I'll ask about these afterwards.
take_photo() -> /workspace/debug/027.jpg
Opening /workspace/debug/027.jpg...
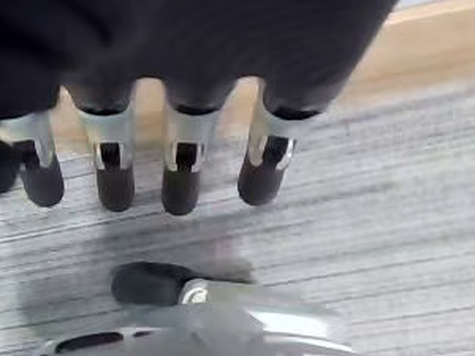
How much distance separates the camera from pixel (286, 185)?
63.3 cm.
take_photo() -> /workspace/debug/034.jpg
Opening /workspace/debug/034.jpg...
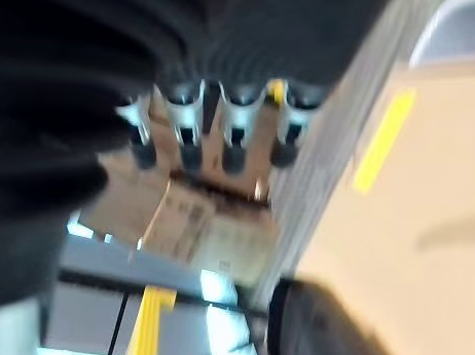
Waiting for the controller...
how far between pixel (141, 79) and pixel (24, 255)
5.8 cm.
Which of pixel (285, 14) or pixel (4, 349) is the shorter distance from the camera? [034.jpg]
Pixel (285, 14).
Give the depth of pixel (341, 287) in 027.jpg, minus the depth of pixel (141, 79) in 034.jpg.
54.9 cm.
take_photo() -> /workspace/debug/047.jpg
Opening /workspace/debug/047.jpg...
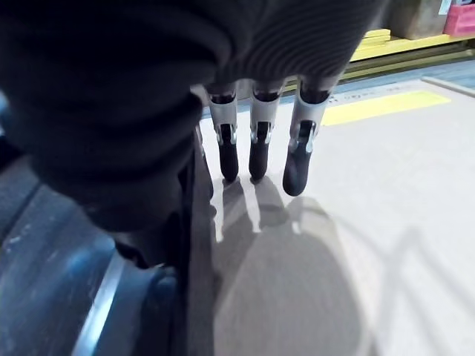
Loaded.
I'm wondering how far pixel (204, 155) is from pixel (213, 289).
6.9 cm.
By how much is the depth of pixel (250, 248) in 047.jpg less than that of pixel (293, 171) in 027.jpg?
51.4 cm.
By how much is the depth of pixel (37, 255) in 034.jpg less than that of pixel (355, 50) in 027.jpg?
2.3 cm.
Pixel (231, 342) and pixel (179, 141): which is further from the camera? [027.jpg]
Pixel (231, 342).
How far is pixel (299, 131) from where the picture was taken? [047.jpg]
11.7 cm.
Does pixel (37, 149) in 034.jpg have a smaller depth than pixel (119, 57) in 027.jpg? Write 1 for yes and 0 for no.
1
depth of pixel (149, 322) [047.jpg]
9.2 cm.
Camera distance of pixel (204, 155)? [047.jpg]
13.0 cm.
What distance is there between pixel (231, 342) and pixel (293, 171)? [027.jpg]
38.7 cm.
